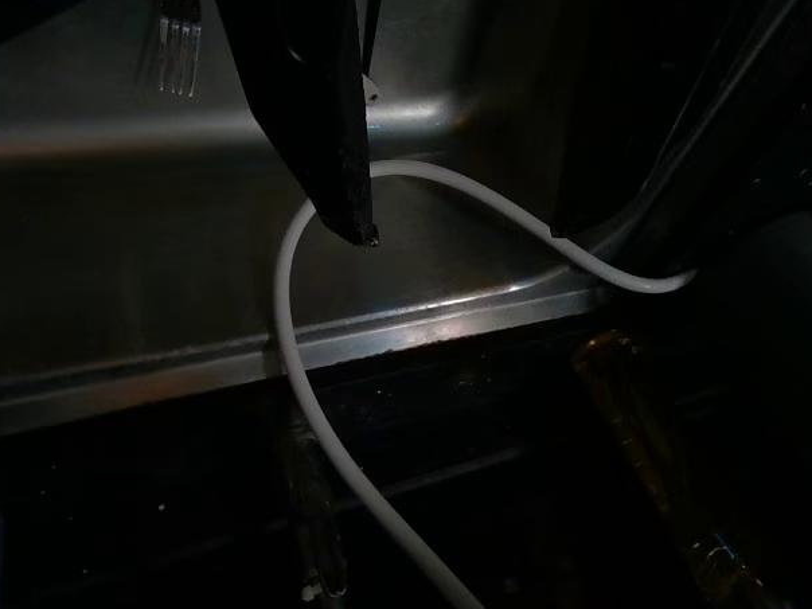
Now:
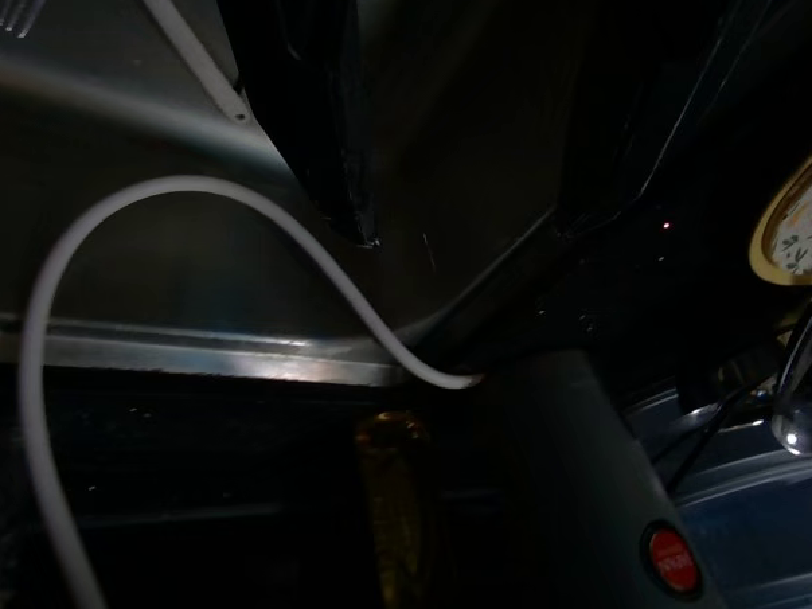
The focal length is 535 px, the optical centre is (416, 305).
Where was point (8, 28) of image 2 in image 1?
[179, 92]
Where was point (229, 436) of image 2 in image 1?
[458, 396]
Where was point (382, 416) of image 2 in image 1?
[592, 341]
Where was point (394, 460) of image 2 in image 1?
[620, 380]
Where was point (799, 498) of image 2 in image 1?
out of view
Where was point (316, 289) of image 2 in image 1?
[498, 236]
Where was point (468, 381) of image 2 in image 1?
[682, 279]
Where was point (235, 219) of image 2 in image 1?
[403, 195]
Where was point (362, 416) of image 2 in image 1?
[575, 345]
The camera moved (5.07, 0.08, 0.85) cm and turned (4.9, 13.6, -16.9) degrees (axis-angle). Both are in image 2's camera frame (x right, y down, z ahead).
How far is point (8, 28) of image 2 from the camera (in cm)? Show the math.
Match in image 1: (179, 92)
Lens distortion: small
With the camera's turn undone = (179, 92) rotated by (-4.9, -13.6, 16.9) degrees = (99, 36)
Disparity in x = 99 - 8 = 91 px
Pixels from centre = 99 - 416 = -317 px
Depth = (focal length * move right - pixels from centre * move ahead) / disparity = (535 * 5.07 - (-317) * 0.85) / 91 = (2712.45 - (-269.45)) / 91 = 2981.9 / 91 = 32.8 cm
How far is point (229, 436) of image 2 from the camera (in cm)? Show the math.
Match in image 1: (458, 396)
Lens distortion: small
With the camera's turn undone = (458, 396) rotated by (-4.9, -13.6, 16.9) degrees = (295, 435)
Disparity in x = 295 - 229 = 66 px
Pixels from centre = 295 - 416 = -121 px
Depth = (focal length * move right - pixels from centre * move ahead) / disparity = (535 * 5.07 - (-121) * 0.85) / 66 = (2712.45 - (-102.85)) / 66 = 2815.3 / 66 = 42.7 cm
